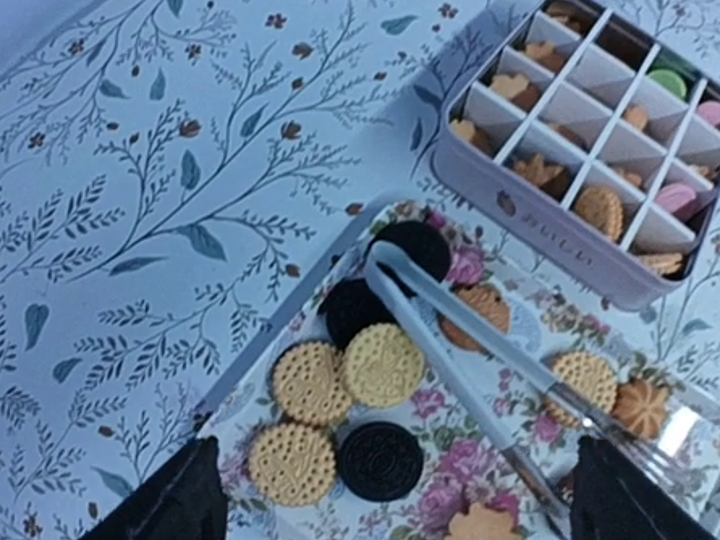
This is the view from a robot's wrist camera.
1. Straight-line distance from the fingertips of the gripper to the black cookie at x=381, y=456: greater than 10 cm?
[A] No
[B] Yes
B
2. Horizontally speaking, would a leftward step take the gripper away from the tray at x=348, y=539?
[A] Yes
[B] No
B
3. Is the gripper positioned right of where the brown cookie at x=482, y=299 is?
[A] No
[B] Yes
A
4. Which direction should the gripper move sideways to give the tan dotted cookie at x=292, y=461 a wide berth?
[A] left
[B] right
B
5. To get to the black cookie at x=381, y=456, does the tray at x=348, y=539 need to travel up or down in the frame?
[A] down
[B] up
B
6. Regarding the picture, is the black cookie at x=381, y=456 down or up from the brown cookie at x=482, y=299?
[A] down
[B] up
A
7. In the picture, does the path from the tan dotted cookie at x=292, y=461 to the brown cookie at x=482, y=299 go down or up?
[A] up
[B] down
A
